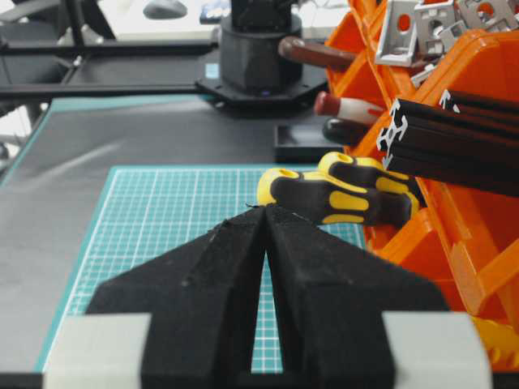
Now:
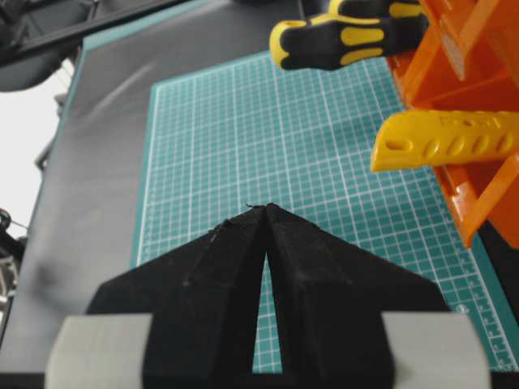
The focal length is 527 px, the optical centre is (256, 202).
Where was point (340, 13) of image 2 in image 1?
[330, 173]
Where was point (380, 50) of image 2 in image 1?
[361, 219]
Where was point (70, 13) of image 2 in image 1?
[46, 69]
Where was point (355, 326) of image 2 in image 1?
on the gripper
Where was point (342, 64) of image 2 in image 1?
[323, 222]
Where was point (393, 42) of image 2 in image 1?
[375, 214]
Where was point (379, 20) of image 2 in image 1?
[366, 190]
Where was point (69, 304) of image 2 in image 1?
out of view
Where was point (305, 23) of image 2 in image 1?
[297, 176]
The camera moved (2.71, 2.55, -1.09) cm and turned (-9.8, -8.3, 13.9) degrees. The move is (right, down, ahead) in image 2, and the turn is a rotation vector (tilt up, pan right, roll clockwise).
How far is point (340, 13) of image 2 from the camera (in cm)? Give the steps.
Same point in image 1: (330, 173)
Lens distortion: small
With the camera's turn undone = (330, 173) rotated by (9.8, 8.3, -13.9) degrees = (392, 51)
Disparity in x = 392 − 340 = 52 px
Pixels from centre = 392 − 256 = 136 px
Depth = (focal length × move right − pixels from centre × move ahead) / disparity = (527 × 2.71 − 136 × (-1.09)) / 52 = (1428.17 − (-148.24)) / 52 = 1576.41 / 52 = 30.3 cm
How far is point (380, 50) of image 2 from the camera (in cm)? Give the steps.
Same point in image 1: (361, 219)
Lens distortion: small
With the camera's turn undone = (361, 219) rotated by (9.8, 8.3, -13.9) degrees = (435, 91)
Disparity in x = 435 − 380 = 55 px
Pixels from centre = 435 − 256 = 179 px
Depth = (focal length × move right − pixels from centre × move ahead) / disparity = (527 × 2.71 − 179 × (-1.09)) / 55 = (1428.17 − (-195.11)) / 55 = 1623.28 / 55 = 29.5 cm
